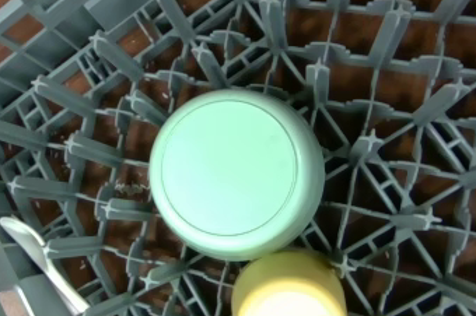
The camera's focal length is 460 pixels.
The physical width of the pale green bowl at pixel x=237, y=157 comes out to 0.11m.
